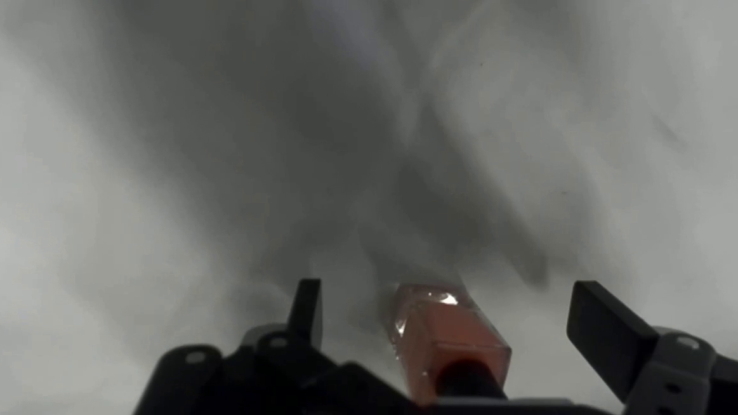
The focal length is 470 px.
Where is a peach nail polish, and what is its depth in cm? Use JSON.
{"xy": [448, 343], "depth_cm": 14.2}
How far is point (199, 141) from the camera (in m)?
0.154
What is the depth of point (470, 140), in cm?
16.3
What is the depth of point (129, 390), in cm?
17.9
